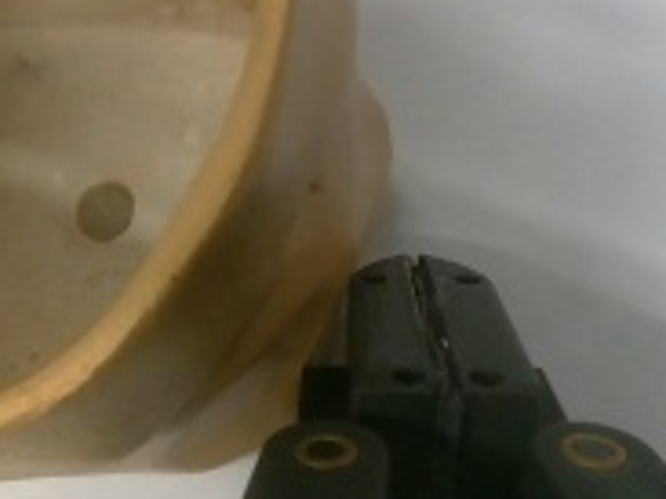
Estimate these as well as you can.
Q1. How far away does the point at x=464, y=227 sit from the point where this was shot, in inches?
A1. 4.9

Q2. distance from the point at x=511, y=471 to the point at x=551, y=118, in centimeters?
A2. 7.0

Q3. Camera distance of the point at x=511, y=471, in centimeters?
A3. 7.4

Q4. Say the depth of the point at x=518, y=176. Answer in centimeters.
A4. 12.5

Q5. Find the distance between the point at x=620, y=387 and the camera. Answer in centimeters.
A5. 11.5

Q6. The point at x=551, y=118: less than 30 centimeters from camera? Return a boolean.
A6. True

